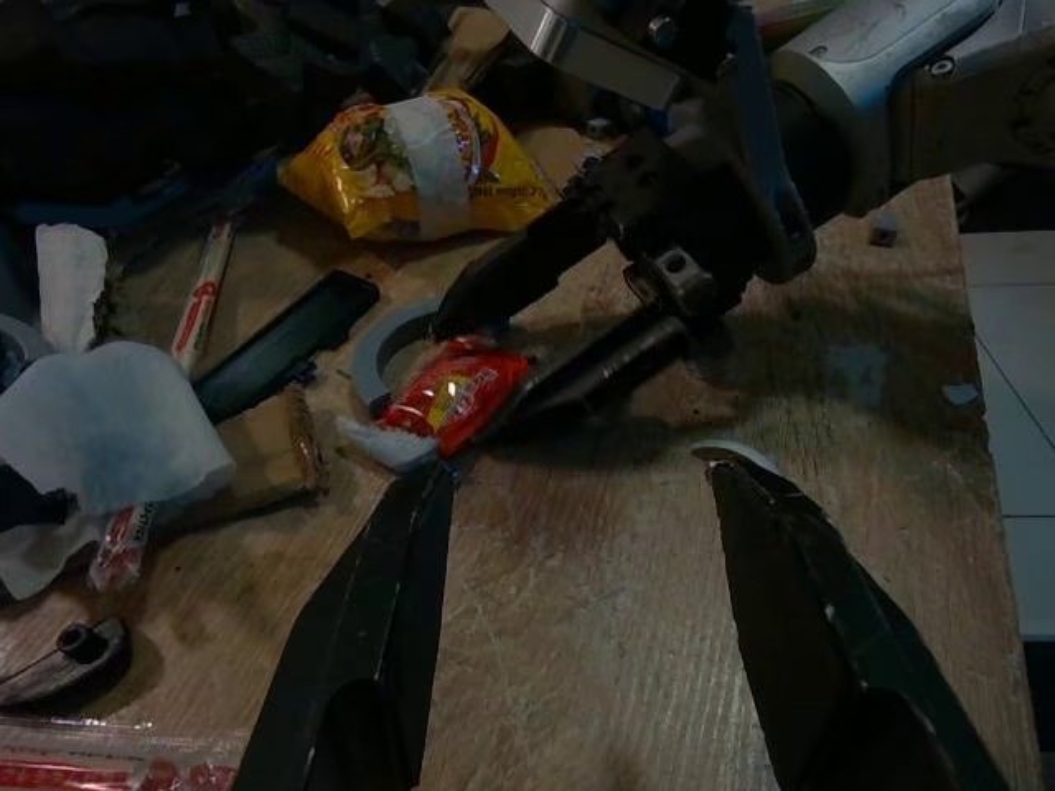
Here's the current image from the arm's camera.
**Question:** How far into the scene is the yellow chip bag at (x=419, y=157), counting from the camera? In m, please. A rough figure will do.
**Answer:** 0.29 meters

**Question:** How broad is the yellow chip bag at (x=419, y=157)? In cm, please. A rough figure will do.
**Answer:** 6 centimeters

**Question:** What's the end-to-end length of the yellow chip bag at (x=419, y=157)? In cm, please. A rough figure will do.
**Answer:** 11 centimeters

